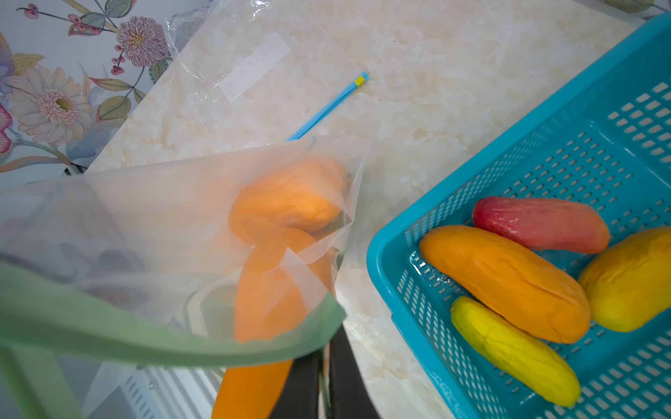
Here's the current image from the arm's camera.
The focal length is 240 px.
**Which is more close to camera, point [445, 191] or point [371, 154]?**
Point [445, 191]

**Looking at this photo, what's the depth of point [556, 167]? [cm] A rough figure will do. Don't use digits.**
Twenty-eight centimetres

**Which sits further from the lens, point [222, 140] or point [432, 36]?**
Point [222, 140]

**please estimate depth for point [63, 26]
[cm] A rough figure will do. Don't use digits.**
Thirty-eight centimetres

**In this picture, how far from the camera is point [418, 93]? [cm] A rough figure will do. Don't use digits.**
Thirty-four centimetres

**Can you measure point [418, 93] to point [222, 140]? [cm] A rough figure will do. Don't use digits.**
Thirty-two centimetres

